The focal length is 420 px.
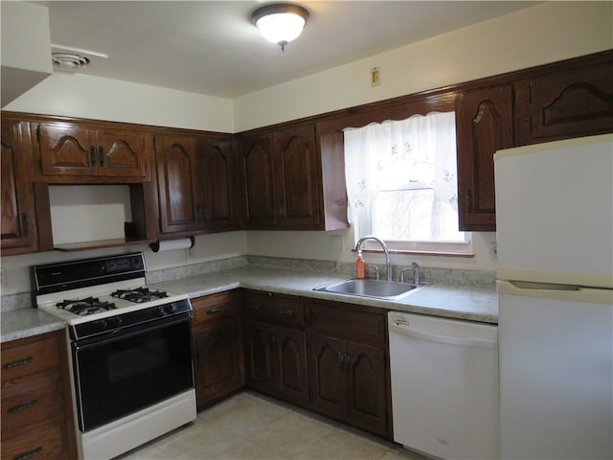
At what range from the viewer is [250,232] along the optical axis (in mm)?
3965

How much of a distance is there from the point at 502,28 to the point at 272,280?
85.0 inches

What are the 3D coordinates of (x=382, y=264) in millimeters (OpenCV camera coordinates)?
(547, 251, 3025)

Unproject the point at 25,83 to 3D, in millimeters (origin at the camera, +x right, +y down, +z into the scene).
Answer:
(-1337, -695, 2002)

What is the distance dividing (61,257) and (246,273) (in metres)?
1.35

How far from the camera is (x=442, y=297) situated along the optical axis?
2355mm

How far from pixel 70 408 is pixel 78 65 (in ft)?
6.62

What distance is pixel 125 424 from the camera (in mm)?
2506

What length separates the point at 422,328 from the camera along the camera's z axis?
87.5 inches

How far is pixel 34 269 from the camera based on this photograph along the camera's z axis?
2650 mm

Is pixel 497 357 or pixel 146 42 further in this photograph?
pixel 146 42

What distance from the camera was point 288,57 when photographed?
2713 mm

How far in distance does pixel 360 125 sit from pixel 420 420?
72.5 inches

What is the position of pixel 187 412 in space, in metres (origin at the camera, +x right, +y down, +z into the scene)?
(-0.79, 1.21, 2.80)

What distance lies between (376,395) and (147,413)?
1416 millimetres

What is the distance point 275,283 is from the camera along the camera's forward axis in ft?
10.0

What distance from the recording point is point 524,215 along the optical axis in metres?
1.71

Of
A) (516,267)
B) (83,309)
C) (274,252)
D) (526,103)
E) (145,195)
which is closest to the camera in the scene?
(516,267)

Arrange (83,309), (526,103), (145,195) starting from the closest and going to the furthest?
1. (526,103)
2. (83,309)
3. (145,195)

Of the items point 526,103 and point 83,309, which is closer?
point 526,103

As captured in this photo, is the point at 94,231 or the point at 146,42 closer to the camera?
the point at 146,42

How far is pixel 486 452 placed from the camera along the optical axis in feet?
6.81

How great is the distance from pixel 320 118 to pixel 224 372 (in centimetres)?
199
